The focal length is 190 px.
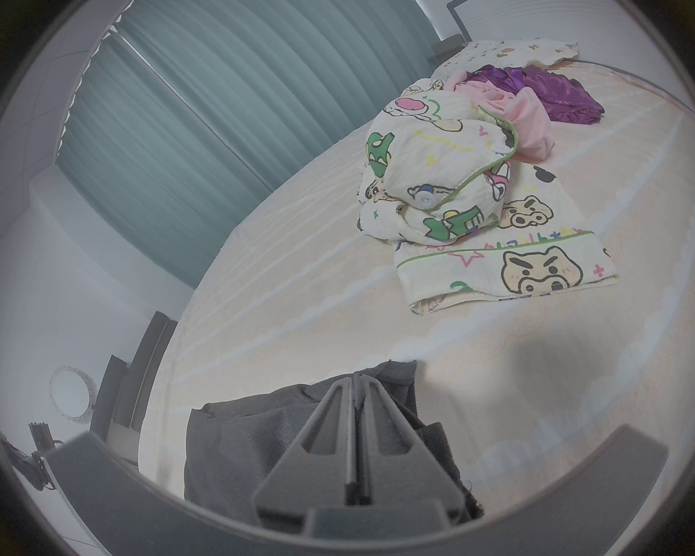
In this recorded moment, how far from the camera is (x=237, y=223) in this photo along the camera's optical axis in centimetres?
158.2

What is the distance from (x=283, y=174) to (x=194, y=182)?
0.776 meters

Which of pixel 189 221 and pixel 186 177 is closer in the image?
pixel 186 177

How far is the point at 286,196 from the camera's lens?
69.5 cm

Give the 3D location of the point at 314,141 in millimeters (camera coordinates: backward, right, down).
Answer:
(-1209, -239, -976)

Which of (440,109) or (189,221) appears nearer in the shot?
(440,109)

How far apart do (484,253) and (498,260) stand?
0.035 feet

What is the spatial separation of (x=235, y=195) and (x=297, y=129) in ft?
2.389

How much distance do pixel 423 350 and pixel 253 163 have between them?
164.6 centimetres

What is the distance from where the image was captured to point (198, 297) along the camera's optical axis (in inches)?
26.07

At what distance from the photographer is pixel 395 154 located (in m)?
0.117

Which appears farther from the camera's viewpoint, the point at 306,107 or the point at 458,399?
the point at 306,107

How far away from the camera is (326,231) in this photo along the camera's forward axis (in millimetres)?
286

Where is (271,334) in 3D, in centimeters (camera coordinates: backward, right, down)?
(-21.5, -9.0, 6.6)

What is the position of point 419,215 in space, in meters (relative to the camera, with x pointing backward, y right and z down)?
(-0.136, 0.053, -0.047)

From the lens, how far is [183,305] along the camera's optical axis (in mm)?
1805

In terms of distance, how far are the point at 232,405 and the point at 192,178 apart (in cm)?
183.0

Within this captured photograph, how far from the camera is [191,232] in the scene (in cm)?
155.1

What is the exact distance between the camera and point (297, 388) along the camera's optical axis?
132 millimetres

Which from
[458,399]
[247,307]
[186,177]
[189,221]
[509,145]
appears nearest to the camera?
[458,399]

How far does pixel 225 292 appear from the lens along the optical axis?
43.2 centimetres

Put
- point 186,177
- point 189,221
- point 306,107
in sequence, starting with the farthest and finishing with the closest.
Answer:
point 189,221
point 186,177
point 306,107

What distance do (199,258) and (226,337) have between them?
2.049 meters
